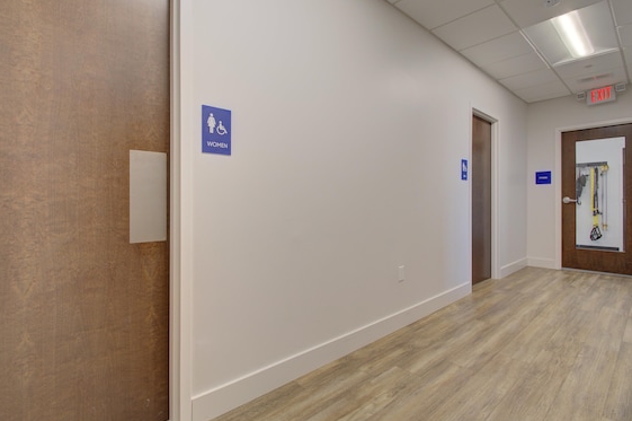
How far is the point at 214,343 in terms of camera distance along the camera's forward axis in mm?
1628

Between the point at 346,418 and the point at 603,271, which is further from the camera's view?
the point at 603,271

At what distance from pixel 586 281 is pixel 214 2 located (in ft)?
18.4

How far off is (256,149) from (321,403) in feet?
4.73

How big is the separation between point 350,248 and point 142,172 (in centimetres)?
148

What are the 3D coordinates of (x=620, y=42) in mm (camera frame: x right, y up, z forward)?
(3216, 1784, 3480)

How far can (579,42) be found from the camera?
11.6 ft

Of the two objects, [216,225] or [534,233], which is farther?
[534,233]

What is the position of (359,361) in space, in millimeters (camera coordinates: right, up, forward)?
(299, -1042, 2249)

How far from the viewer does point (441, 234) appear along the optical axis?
11.1 ft

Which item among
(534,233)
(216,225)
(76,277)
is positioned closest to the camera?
(76,277)

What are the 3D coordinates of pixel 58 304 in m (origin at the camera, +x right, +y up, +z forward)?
(-1.04, -0.38, 1.26)

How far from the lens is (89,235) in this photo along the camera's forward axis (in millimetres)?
1325

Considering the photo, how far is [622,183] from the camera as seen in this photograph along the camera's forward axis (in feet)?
15.9

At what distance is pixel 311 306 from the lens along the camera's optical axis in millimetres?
2098

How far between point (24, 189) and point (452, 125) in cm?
363

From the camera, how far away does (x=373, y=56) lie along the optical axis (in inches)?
99.8

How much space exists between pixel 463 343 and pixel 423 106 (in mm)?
2111

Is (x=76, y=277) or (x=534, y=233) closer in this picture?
(x=76, y=277)

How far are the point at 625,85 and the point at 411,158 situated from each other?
416 cm

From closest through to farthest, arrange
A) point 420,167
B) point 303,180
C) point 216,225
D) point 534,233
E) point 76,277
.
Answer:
point 76,277
point 216,225
point 303,180
point 420,167
point 534,233

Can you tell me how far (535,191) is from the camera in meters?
5.61

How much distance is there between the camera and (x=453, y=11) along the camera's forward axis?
285 centimetres
